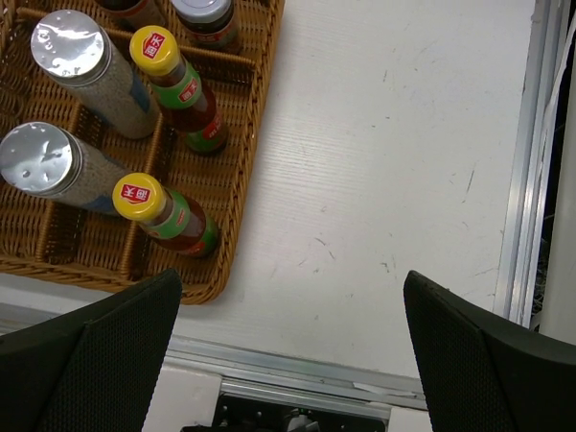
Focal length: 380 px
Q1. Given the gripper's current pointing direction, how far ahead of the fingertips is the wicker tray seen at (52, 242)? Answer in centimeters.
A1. 16cm

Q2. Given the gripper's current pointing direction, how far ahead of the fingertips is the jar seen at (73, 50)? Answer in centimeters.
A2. 22cm

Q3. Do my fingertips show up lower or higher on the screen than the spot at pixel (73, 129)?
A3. lower

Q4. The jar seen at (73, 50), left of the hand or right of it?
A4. left

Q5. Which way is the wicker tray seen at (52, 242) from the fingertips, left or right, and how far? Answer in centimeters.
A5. left by 26cm

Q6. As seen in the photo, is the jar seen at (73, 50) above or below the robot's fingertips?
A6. above

